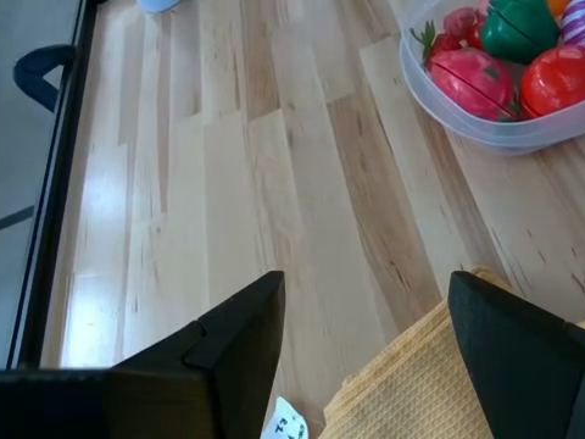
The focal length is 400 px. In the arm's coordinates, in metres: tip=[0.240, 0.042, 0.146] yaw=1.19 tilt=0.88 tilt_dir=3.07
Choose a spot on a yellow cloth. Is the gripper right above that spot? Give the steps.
Yellow cloth: at (407, 398)
Spot straight below the gripper: (439, 356)
Offset right in the image ≈ -0.020 m
Offset up in the image ≈ -0.020 m
Image right, in the arm's axes = (cos(yaw), sin(yaw)) = (cos(1.19), sin(1.19)) = (0.372, 0.928)
Image up, in the arm's axes = (-sin(yaw), cos(yaw)) = (-0.928, 0.372)
Move = offset right × image right + offset up × image up = -0.020 × (0.372, 0.928) + (-0.020) × (-0.928, 0.372) = (0.011, -0.026) m
New position = tip + move = (0.240, 0.042) + (0.011, -0.026) = (0.251, 0.016) m
Length of the move = √(0.011² + (-0.026)²) = 0.028 m
Lined up (within 0.02 m)? 0.028 ≥ 0.02, so no
